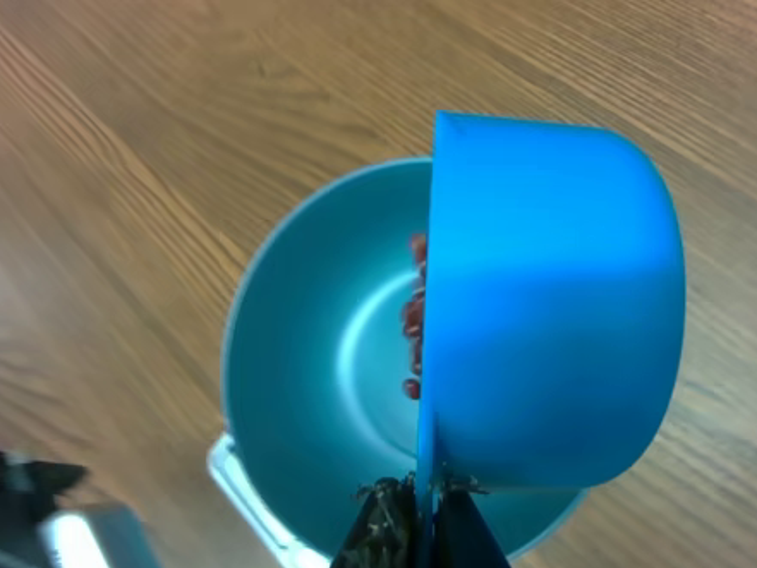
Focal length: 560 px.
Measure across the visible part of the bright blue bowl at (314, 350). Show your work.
True span ≈ 15.0 cm
Opposite edges: (312, 547), (331, 184)
Apparent span = √((331 − 312)² + (547 − 184)²) = 363 px
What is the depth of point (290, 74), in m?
0.390
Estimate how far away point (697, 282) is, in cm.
29.5
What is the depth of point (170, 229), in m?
0.391
